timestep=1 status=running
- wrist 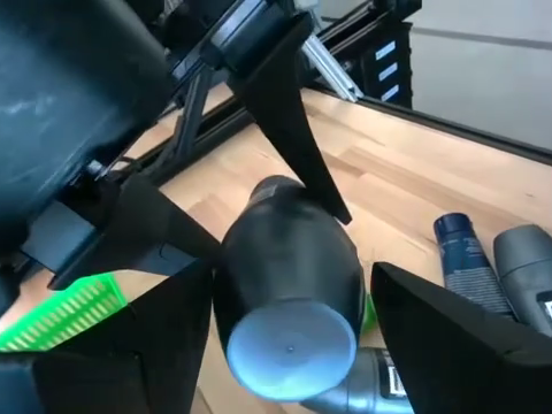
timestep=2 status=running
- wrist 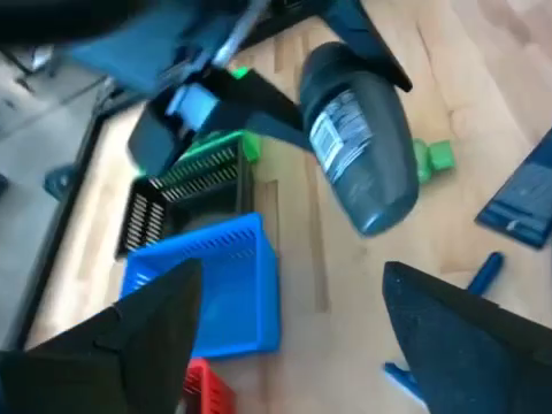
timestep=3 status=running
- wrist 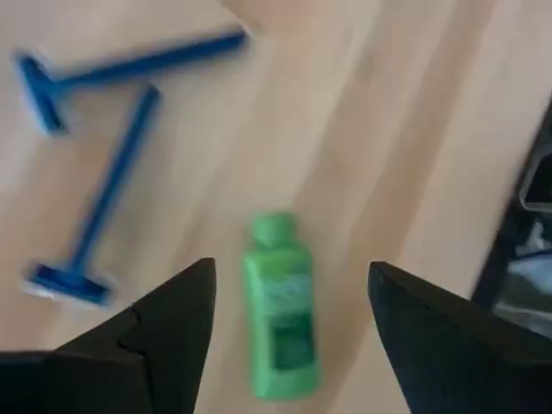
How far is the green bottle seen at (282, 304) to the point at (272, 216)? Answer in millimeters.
47 mm.
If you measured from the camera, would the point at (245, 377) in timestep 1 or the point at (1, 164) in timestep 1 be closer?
The point at (1, 164) in timestep 1.
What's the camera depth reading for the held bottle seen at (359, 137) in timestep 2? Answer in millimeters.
159 mm.
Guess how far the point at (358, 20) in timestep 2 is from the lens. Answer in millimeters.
161 mm.
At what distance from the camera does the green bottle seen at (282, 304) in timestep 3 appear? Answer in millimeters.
197 mm.
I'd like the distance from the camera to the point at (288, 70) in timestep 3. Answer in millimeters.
221 mm.
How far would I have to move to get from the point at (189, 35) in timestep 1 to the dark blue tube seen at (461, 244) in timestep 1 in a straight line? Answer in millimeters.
267 mm.
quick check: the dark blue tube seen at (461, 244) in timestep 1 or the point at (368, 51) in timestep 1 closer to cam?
The dark blue tube seen at (461, 244) in timestep 1.
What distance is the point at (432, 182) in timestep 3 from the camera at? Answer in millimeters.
250 mm.
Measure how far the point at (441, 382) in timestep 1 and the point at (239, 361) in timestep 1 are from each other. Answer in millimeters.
44 mm.
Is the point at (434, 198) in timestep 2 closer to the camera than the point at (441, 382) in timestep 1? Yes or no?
No.
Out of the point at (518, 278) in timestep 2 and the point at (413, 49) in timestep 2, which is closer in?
The point at (518, 278) in timestep 2.
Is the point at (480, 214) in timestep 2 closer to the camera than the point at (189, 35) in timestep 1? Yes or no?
No.
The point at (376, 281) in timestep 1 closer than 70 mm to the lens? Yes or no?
No.
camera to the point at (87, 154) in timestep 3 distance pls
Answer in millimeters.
193 mm.
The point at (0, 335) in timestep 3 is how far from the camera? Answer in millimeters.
184 mm.
